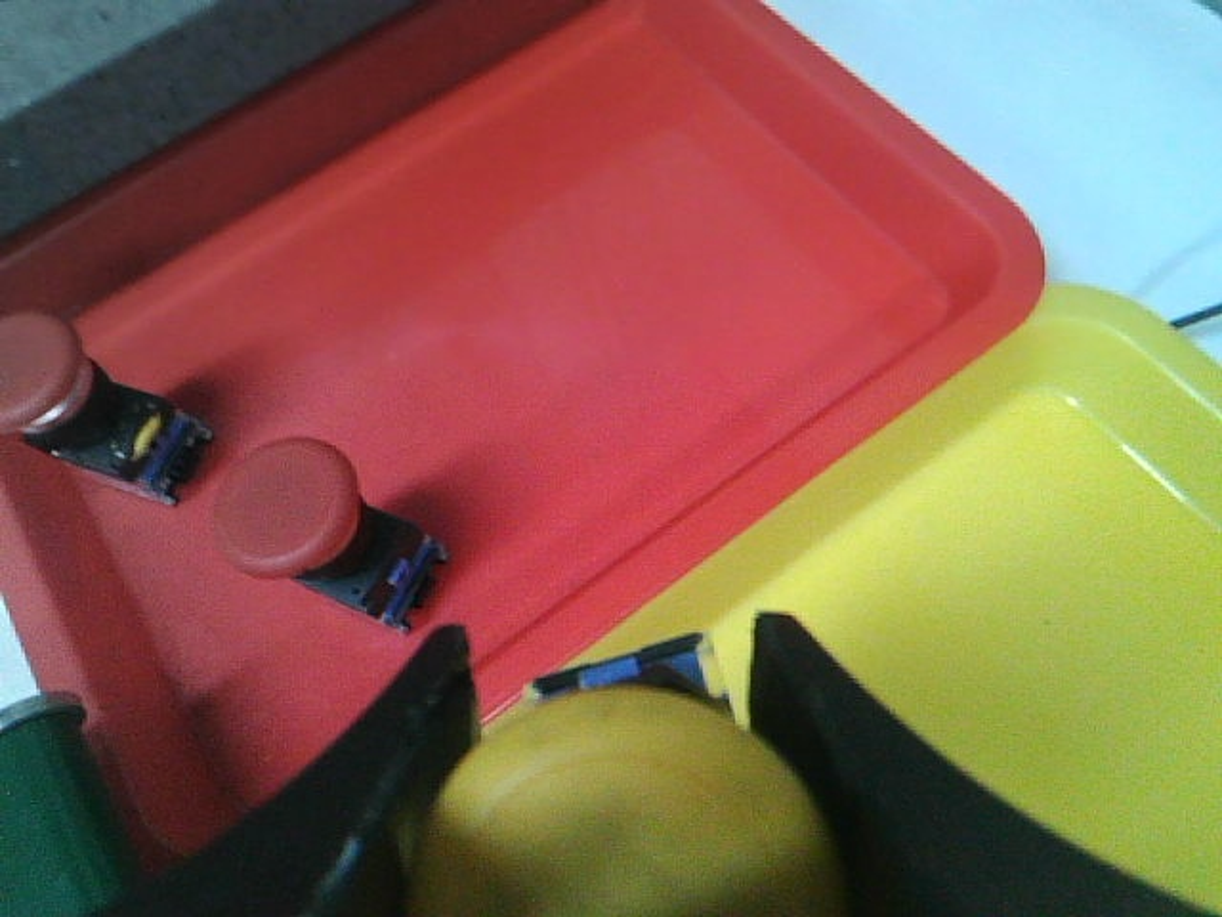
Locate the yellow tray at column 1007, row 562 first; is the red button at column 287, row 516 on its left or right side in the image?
left
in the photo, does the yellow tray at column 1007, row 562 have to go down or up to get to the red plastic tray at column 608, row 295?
up
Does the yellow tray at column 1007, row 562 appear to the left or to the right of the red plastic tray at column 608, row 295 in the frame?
right
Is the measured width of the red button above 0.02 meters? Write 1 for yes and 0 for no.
1
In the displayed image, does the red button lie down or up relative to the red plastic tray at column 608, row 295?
down
